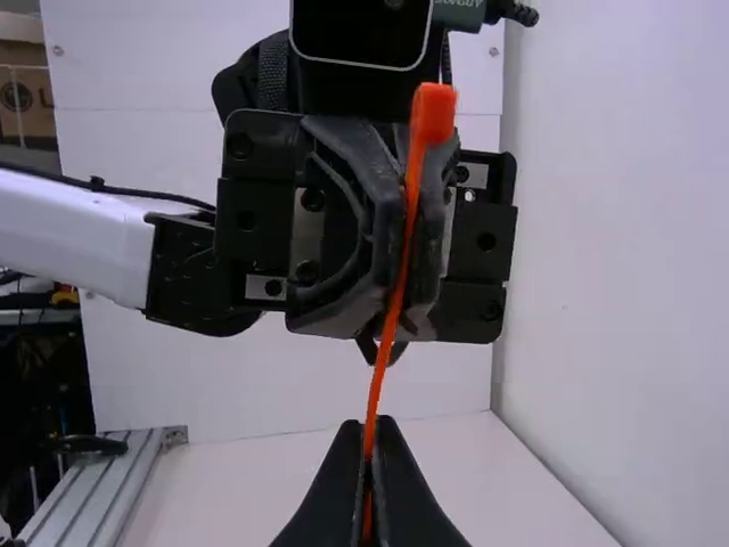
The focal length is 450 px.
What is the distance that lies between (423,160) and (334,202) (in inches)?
2.19

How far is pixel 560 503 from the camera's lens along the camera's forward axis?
2.212 ft

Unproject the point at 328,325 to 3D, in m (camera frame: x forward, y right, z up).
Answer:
(0.117, -0.010, -0.012)

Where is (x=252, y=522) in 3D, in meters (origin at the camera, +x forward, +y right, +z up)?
(0.637, -0.163, -0.350)

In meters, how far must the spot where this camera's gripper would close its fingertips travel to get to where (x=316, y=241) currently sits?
0.062

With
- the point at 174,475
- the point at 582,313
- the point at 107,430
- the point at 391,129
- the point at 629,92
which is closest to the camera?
the point at 391,129

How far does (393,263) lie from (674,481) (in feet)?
2.108

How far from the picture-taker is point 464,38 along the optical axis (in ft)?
2.642

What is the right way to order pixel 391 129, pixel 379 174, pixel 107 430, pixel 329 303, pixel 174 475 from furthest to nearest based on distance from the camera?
pixel 107 430, pixel 174 475, pixel 391 129, pixel 329 303, pixel 379 174

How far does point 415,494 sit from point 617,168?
67.4 cm

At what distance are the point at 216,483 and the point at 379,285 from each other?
2.518 ft

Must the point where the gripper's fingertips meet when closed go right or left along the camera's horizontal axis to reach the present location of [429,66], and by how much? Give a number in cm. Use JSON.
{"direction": "right", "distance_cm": 2.1}

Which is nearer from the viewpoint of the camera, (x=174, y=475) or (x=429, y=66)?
(x=429, y=66)

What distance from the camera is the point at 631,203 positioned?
0.594 m

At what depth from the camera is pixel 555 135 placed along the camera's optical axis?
2.444ft

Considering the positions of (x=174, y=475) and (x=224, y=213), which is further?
(x=174, y=475)

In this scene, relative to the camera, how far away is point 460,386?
931 mm

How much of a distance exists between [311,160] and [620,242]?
61.2 centimetres

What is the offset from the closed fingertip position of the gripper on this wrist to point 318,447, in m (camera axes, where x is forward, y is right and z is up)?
(0.733, -0.089, -0.278)

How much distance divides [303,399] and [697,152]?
2.370 ft

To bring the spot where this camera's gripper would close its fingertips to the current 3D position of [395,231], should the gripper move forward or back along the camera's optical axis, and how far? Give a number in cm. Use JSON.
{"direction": "back", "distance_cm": 2.4}

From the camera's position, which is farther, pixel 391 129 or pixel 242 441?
pixel 242 441

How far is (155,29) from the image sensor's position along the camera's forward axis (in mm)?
716

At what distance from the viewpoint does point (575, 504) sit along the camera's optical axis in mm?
671

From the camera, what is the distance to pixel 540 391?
2.659 feet

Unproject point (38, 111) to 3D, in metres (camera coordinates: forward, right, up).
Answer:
(2.287, -1.696, 0.867)

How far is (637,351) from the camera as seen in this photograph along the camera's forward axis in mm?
590
